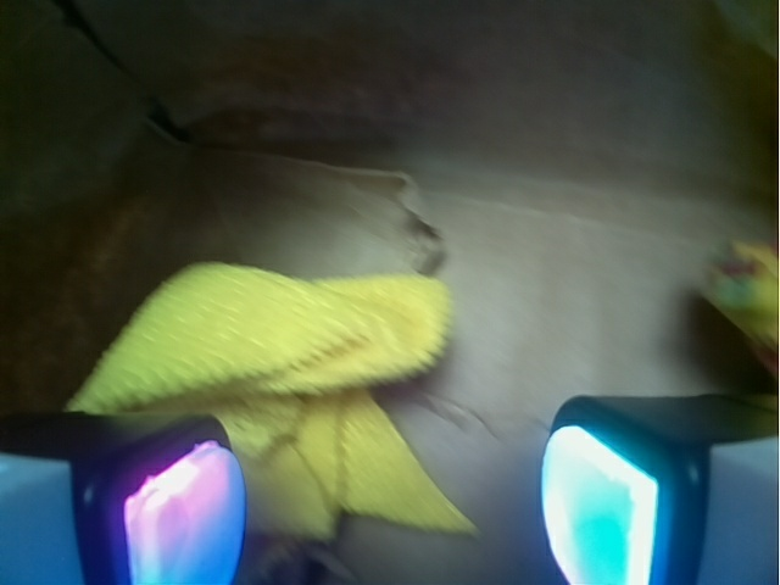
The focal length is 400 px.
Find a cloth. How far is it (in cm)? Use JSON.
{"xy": [277, 354], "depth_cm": 7.8}
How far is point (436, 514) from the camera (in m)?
0.095
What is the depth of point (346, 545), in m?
0.096
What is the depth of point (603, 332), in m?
0.104
